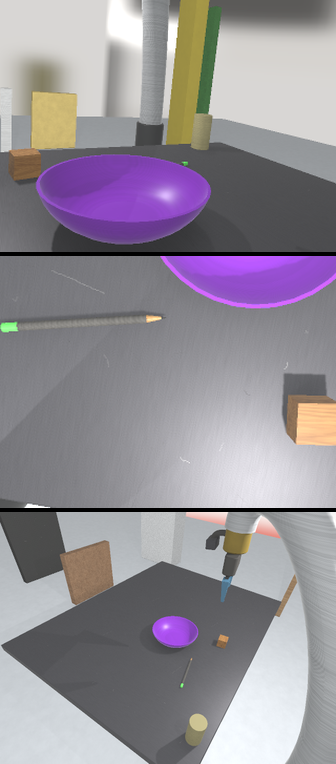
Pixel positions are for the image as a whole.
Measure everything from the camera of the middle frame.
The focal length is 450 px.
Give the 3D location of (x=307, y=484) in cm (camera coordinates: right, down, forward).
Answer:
(12.8, 9.4, 41.9)

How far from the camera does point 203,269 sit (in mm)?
369

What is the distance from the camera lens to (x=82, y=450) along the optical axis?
418mm

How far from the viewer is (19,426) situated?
416 mm

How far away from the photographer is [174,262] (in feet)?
1.144

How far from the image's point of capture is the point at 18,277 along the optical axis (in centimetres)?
39.4

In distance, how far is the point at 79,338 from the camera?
402 millimetres

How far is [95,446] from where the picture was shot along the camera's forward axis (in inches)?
16.43

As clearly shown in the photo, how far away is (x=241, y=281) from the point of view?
14.63 inches

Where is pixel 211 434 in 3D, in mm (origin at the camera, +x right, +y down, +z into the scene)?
(39, 47, 413)
